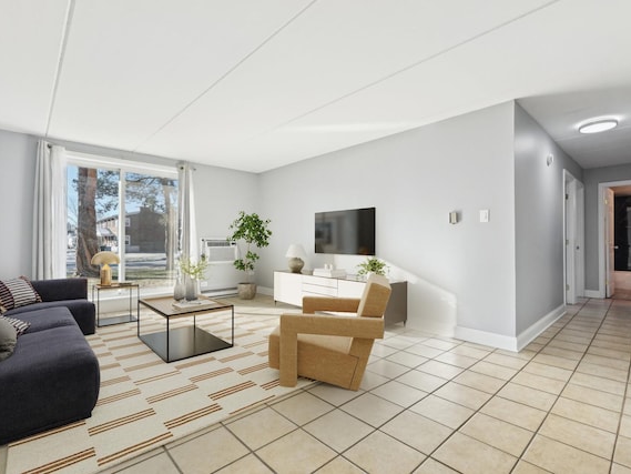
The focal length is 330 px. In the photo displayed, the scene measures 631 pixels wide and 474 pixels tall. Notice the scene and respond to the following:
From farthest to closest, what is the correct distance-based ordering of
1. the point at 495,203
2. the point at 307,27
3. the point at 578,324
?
the point at 578,324 > the point at 495,203 > the point at 307,27

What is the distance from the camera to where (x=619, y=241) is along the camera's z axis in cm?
769

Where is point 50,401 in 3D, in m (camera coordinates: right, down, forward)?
(-1.62, 1.00, 2.03)

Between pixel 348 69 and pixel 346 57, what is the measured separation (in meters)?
0.19

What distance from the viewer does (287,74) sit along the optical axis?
2.94 m

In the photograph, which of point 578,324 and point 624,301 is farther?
point 624,301

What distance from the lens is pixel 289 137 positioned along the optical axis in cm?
476

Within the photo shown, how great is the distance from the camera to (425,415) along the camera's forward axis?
2.23 metres

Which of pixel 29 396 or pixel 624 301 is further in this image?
pixel 624 301

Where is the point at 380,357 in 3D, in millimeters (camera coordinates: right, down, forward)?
(648, 1199, 3298)

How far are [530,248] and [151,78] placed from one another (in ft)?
14.3

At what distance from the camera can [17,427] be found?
193 centimetres

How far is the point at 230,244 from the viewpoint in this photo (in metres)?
6.72

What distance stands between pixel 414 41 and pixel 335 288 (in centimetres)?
318

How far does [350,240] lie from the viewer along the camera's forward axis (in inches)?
204

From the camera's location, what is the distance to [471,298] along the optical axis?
3.79m

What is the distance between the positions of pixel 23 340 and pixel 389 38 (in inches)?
140

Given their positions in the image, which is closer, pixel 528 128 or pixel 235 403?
pixel 235 403

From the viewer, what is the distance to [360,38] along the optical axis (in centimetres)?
241

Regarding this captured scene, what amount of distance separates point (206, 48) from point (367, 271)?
10.7 feet

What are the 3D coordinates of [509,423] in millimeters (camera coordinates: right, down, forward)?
(1245, 1196, 2137)

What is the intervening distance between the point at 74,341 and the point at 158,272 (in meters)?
3.68

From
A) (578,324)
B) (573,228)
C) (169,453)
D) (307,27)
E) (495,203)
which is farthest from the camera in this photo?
(573,228)
